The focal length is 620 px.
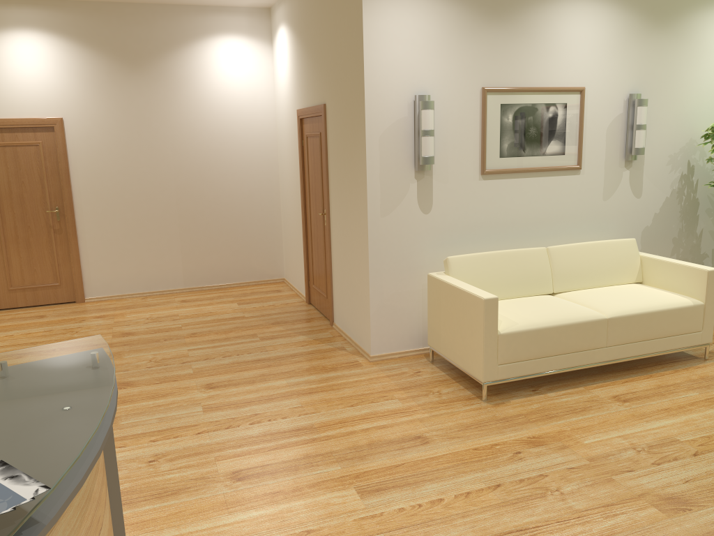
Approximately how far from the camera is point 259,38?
741cm

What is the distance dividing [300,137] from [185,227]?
1990 mm

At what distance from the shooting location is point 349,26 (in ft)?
15.9

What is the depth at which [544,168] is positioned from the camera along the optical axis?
17.4 feet

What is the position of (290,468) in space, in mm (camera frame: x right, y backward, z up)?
(-375, -3484, -1130)

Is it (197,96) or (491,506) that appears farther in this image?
(197,96)

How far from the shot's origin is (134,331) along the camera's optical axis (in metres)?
6.12

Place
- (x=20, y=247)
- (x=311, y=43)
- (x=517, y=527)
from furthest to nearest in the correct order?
1. (x=20, y=247)
2. (x=311, y=43)
3. (x=517, y=527)

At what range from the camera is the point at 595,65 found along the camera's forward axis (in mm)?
5300

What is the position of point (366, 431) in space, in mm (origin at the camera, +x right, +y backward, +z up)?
(59, -3897, -1030)

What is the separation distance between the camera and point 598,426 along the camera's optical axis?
3.88 meters

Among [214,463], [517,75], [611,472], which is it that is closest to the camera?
[611,472]

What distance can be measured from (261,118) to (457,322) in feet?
13.9

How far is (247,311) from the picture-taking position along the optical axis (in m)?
6.71

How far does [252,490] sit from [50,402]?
1816 millimetres

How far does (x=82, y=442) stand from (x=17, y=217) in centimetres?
639

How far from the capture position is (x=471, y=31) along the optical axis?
4.86 m

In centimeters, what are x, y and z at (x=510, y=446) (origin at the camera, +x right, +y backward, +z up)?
(91, -366, -106)

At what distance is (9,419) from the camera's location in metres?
1.58

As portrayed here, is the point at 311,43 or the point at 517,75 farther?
the point at 311,43

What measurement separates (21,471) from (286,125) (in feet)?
20.3

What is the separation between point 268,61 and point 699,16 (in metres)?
4.58

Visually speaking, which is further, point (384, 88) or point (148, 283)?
point (148, 283)
